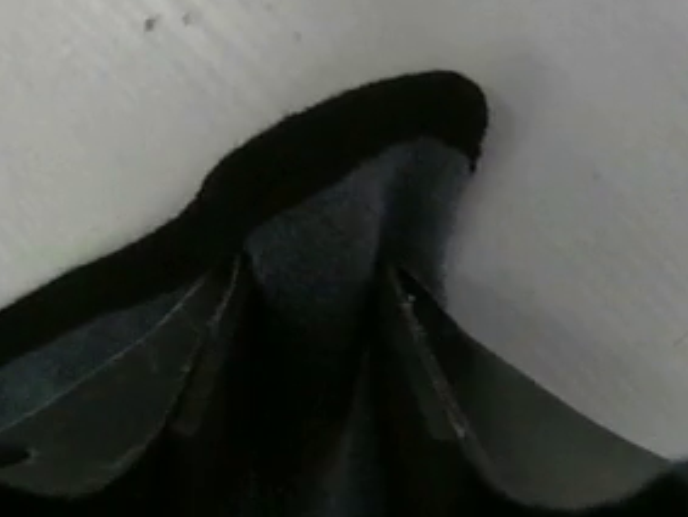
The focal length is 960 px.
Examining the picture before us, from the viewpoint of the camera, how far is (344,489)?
16.1 centimetres

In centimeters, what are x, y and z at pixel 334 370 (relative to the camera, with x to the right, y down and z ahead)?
(-0.2, 1.8, 15.5)

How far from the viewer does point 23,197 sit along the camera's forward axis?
0.560ft

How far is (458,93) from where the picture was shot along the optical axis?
0.473 ft

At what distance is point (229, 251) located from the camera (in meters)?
0.159

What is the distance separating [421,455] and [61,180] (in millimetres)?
101

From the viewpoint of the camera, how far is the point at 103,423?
0.084 metres

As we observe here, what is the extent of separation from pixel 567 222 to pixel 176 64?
0.224 feet

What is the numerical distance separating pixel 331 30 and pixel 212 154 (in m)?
0.030

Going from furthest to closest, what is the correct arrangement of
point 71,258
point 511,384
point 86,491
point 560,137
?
point 71,258 > point 560,137 > point 511,384 > point 86,491

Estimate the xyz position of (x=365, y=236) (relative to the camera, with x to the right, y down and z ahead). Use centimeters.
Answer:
(0.3, -0.4, 15.1)

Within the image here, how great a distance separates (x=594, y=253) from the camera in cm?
15.1

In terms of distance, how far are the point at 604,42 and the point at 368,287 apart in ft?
0.170

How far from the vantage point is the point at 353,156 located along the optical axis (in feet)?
0.488

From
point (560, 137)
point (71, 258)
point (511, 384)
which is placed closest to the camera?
point (511, 384)

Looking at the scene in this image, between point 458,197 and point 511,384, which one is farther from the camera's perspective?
point 458,197

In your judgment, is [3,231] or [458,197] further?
[3,231]

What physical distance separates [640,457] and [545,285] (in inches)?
3.00

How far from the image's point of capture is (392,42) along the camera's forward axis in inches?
5.79

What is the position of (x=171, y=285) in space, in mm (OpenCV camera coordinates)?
(-30, 4, 168)

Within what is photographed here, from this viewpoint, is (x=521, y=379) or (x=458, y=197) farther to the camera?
(x=458, y=197)

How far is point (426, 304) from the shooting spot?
12.4cm
